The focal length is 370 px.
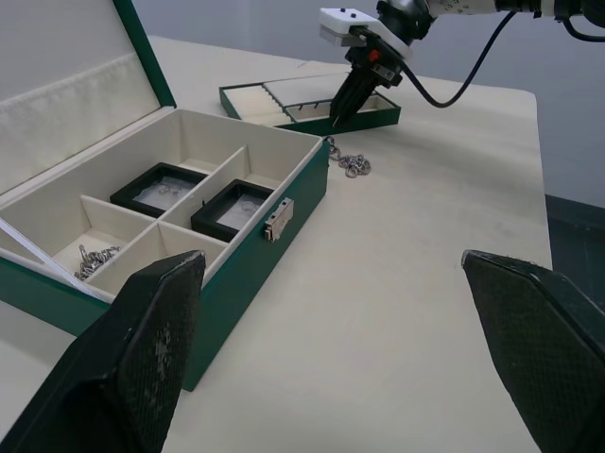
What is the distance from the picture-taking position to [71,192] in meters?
0.281

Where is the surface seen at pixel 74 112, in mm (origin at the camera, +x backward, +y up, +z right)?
(-339, 105, -211)

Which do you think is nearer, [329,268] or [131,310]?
[131,310]

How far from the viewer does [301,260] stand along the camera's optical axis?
299 mm

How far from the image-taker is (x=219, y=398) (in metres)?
0.210

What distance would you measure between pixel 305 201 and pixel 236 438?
18.6 cm

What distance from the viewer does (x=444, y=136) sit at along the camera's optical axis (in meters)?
0.474

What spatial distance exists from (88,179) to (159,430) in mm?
277

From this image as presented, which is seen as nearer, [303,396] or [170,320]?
[170,320]

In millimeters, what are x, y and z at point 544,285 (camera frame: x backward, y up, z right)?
(-72, -12, 47)

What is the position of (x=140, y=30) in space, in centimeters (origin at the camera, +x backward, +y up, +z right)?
(-39.2, 20.9, -17.4)

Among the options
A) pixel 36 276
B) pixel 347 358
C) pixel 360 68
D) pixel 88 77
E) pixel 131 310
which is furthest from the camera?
pixel 360 68

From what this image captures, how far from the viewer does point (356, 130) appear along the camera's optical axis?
18.73 inches

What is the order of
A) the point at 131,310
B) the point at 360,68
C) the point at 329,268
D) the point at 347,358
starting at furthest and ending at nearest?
the point at 360,68 > the point at 329,268 > the point at 347,358 > the point at 131,310

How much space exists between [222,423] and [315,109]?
40.2cm

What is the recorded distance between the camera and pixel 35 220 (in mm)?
261

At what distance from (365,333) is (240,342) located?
0.271 ft

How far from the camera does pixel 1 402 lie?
0.660ft

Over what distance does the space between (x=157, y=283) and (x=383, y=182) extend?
342mm

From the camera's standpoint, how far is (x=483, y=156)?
1.453 ft

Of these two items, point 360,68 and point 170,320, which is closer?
point 170,320

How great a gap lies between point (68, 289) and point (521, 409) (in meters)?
0.206

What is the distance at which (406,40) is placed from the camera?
0.409 meters
